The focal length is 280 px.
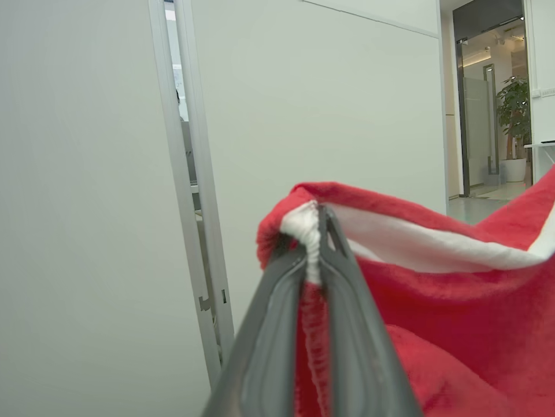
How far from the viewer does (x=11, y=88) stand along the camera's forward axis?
0.499 m

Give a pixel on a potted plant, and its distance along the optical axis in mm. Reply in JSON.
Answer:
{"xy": [514, 110], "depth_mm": 3226}

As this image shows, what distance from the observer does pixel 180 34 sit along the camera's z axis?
61.9 centimetres

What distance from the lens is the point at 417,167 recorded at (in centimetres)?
103.5

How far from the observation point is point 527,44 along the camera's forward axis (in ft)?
9.261

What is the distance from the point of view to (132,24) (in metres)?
0.578

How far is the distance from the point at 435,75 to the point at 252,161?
90.2cm

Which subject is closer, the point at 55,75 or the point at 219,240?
the point at 55,75

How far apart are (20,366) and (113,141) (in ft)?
1.485

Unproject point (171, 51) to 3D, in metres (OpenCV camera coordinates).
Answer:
(-0.228, -0.342, 0.616)

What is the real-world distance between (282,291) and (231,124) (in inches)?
26.42

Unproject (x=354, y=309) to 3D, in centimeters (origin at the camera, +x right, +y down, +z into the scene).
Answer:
(1.8, 2.4, 6.7)

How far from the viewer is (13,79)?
49.9 cm

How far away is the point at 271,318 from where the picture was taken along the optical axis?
0.211 feet

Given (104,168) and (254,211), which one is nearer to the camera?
(104,168)

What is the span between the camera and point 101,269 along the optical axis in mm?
590

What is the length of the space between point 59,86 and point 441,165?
1230mm

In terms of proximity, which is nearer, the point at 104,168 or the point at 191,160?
the point at 104,168
